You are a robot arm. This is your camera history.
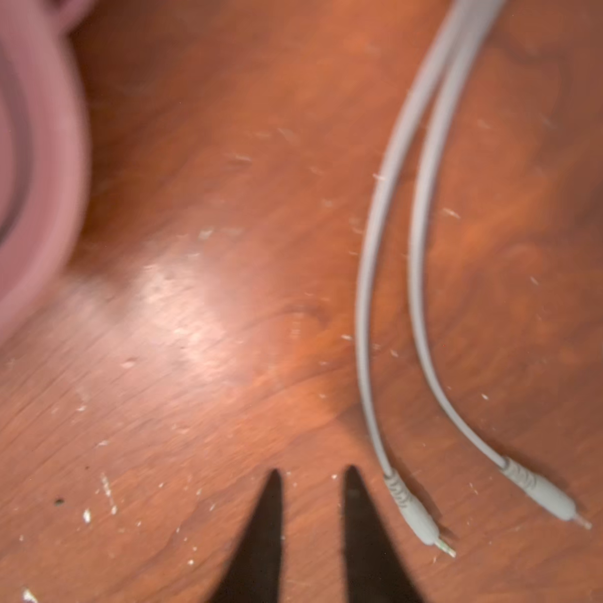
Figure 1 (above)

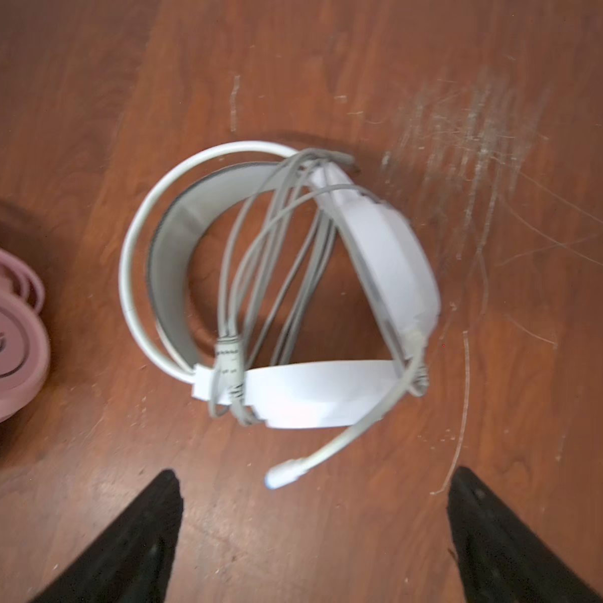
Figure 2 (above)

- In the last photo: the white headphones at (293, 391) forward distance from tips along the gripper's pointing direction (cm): 8
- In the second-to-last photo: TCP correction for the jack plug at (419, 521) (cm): 4 right and 5 down
